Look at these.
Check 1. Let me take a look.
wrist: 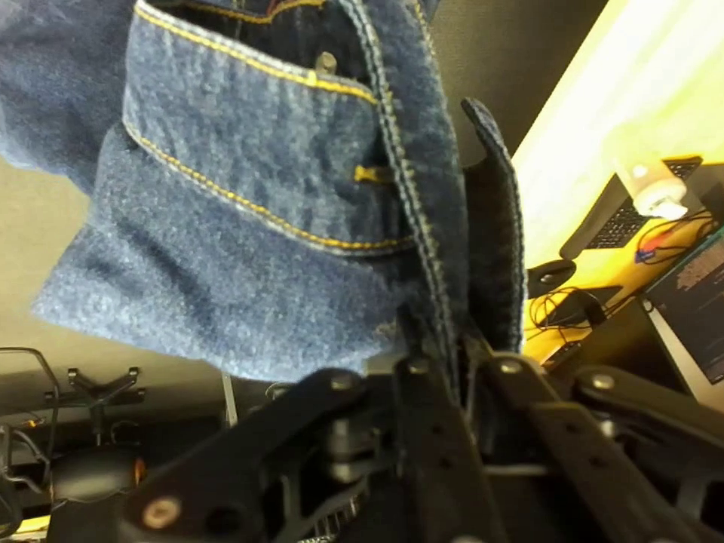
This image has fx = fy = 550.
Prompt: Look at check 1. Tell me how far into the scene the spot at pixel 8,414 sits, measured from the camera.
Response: 2695 mm.

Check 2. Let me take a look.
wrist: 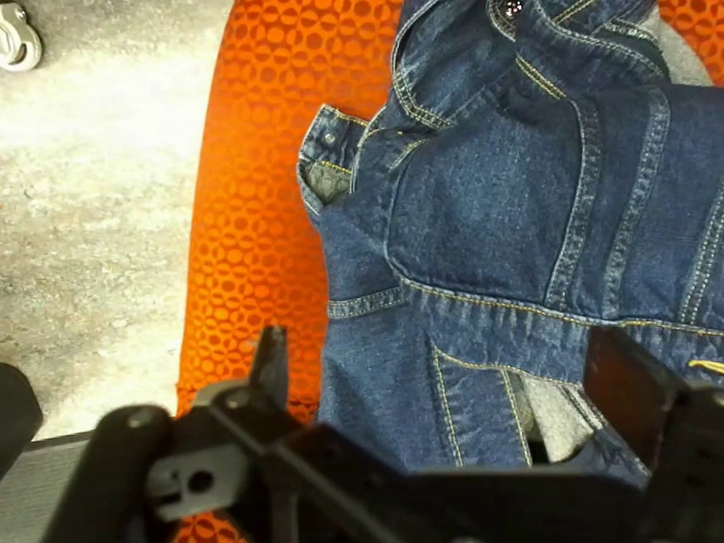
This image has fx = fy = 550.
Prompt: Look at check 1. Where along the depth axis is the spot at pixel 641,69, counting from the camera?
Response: 1098 mm.

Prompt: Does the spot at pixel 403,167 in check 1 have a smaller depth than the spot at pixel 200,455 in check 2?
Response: No.

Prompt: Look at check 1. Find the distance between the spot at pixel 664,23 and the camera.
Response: 1021 mm.

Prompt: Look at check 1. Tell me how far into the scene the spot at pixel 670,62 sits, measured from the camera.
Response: 1107 mm.

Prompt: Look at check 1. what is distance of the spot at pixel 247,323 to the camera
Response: 161 mm.

